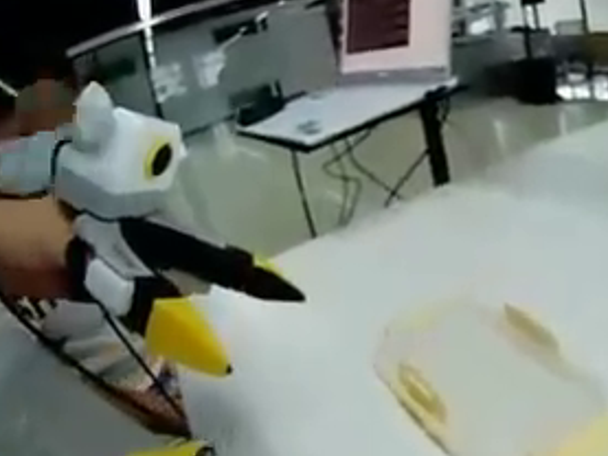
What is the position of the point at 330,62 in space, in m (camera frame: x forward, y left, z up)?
(4.997, -0.228, 1.847)

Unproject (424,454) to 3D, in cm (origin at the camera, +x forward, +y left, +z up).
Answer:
(26.0, -7.0, -14.3)

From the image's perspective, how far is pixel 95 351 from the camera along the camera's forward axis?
26.48 inches

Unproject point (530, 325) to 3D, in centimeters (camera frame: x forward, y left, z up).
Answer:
(29.2, -15.5, -6.9)

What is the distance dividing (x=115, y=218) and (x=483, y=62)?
16.791 feet

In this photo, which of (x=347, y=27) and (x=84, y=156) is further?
(x=347, y=27)

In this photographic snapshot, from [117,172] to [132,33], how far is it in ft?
18.77

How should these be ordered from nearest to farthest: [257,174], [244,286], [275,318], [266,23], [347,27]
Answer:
[244,286] → [275,318] → [347,27] → [257,174] → [266,23]

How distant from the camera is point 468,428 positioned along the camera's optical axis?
0.872ft

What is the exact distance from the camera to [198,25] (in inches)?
197.82

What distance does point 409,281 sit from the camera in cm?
46.1

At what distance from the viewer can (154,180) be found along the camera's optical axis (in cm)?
29.7

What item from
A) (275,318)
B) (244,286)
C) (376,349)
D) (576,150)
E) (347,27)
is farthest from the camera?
(347,27)

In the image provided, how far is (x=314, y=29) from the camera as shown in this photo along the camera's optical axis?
4966 millimetres

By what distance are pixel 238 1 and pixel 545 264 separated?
5.42 meters

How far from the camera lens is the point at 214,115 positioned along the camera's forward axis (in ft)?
16.75

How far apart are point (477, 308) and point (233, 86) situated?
16.598 ft

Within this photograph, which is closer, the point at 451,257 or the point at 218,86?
the point at 451,257

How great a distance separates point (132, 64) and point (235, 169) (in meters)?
2.22

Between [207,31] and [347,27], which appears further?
[207,31]

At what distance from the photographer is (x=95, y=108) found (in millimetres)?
263

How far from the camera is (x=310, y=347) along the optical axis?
41.0 centimetres

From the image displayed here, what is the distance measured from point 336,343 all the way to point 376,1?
2.121 ft
